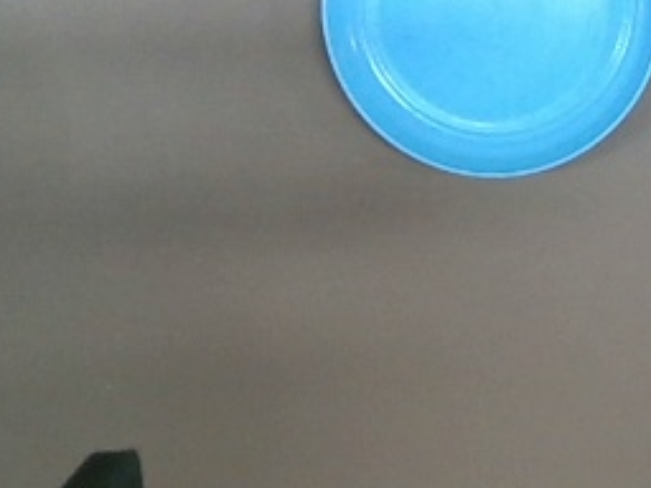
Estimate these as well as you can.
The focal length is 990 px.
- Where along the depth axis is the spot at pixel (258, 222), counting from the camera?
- Approx. 641 millimetres
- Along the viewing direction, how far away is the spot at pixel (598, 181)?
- Approx. 587 millimetres
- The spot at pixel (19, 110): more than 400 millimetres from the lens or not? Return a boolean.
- True
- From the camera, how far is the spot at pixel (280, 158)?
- Approx. 624 millimetres
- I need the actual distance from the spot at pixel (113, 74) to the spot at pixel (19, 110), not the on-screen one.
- Approx. 66 millimetres
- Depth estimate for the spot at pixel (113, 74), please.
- Approx. 628 millimetres
